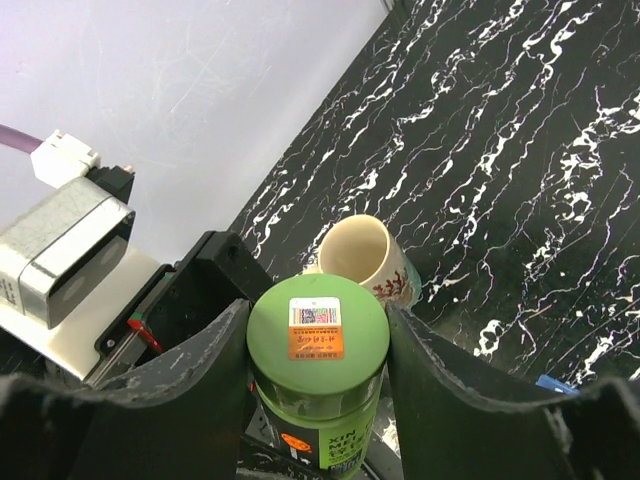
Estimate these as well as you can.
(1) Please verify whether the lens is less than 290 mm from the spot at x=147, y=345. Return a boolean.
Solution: True
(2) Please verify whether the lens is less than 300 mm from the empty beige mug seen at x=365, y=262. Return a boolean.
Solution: False
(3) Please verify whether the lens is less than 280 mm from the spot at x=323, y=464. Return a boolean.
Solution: True
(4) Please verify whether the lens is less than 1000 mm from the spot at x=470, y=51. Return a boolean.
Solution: True
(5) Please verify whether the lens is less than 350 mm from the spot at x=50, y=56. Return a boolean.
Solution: False
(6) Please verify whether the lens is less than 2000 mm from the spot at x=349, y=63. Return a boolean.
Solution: True
